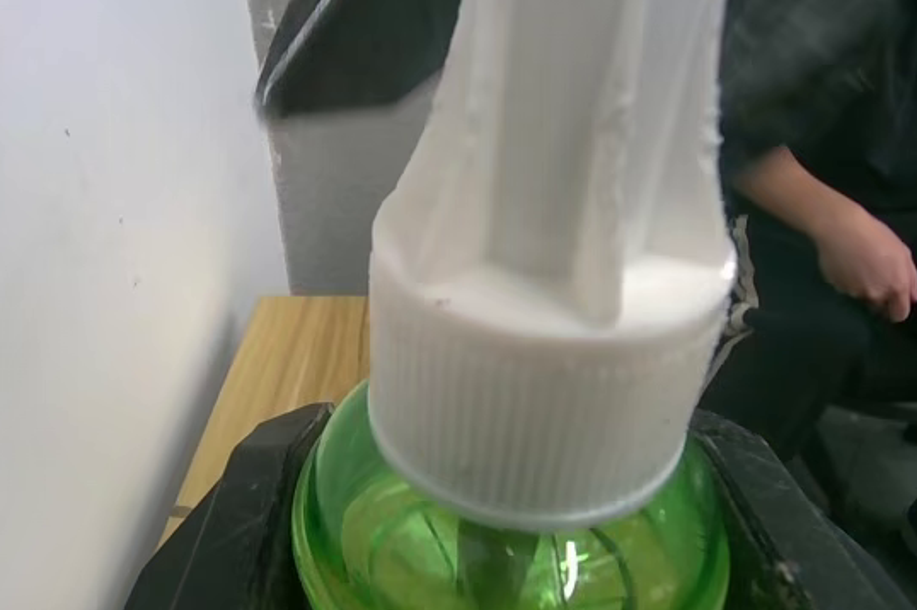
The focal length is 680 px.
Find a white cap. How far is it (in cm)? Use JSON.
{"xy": [554, 258], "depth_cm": 5.3}
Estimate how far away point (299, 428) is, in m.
0.08
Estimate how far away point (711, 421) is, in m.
0.08
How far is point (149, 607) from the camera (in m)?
0.06
